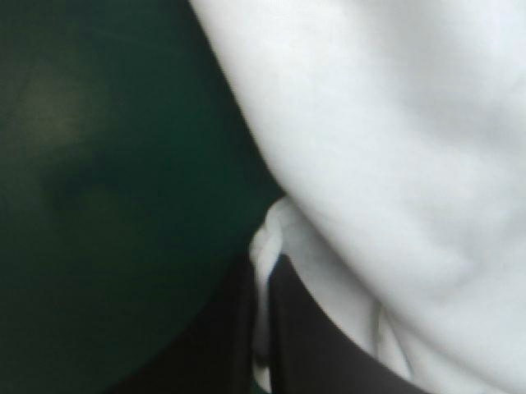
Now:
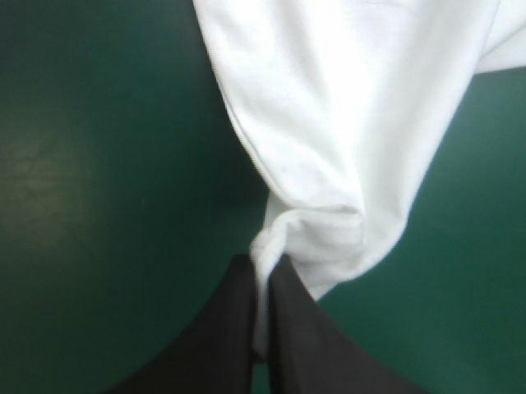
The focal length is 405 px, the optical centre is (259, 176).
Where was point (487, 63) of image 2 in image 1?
out of view
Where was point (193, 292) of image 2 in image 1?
[132, 310]
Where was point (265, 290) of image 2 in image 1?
on the gripper
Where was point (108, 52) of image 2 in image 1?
out of view
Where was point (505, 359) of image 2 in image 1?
out of view
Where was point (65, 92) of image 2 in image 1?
out of view
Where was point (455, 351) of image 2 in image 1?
out of view
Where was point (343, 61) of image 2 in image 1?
out of view
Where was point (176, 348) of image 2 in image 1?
on the gripper
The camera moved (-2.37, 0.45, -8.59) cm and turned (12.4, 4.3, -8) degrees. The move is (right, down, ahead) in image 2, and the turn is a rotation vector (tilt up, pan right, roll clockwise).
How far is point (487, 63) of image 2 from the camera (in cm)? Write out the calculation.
Match in image 1: out of view, so can't triangulate
Estimated depth ~ 17.8 cm
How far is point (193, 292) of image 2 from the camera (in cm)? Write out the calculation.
Match in image 1: (132, 310)
Lens distortion: small
Corrected for the turn = (132, 310) rotated by (-12.4, -4.3, 8) degrees = (56, 397)
Shift in x = 56 - 193 = -137 px
Pixels from centre = 56 - 259 = -203 px
Depth = (focal length * move right - pixels from centre * move ahead) / shift = (405 * (-2.37) - (-203) * (-8.59)) / (-137) = (-959.85 - 1743.77) / (-137) = -2703.62 / (-137) = 19.7 cm
